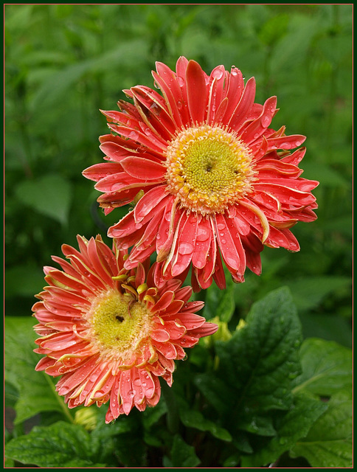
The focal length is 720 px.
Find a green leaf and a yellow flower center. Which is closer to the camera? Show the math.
Green leaf: at (257, 366), depth ≈ 33.6 cm
Yellow flower center: at (208, 169), depth ≈ 28.7 cm
Depths: 28.7 < 33.6
Answer: yellow flower center
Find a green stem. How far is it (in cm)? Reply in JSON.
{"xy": [170, 408], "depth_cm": 30.4}
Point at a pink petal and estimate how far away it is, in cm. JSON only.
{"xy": [195, 91], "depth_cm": 28.0}
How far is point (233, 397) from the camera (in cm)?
34.2
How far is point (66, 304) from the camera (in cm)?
28.8
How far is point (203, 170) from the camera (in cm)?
28.5
